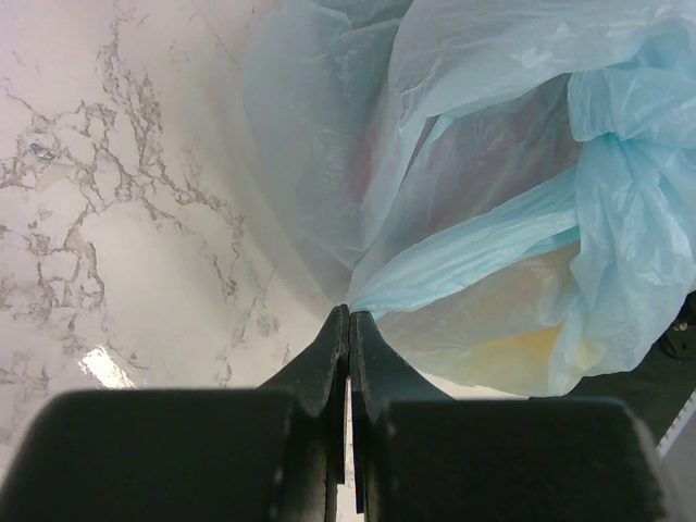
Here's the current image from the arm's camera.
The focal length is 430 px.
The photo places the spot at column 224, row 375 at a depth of 23.9 cm.
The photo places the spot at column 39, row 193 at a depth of 21.0 cm.
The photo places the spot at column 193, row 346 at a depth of 23.3 cm.
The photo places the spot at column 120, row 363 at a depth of 22.0 cm.
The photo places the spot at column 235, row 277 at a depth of 24.3 cm.
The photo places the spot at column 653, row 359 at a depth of 36.0 cm.
